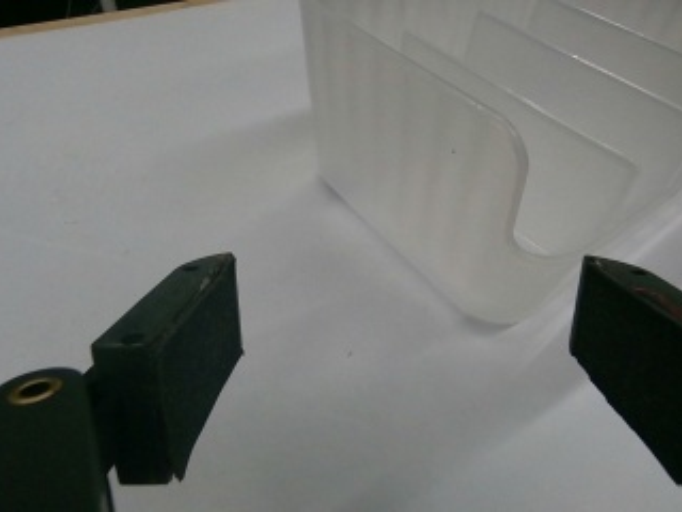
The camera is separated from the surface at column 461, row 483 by 5.6in.
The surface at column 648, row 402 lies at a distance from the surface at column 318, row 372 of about 4.4in.
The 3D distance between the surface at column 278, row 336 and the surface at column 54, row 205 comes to 4.9in.
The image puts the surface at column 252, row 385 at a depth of 6.4in.
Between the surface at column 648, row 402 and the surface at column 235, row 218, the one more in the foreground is the surface at column 648, row 402.
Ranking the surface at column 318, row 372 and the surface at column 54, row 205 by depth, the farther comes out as the surface at column 54, row 205.
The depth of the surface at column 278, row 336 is 6.9in.
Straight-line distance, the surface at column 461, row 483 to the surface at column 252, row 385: 3.0in.
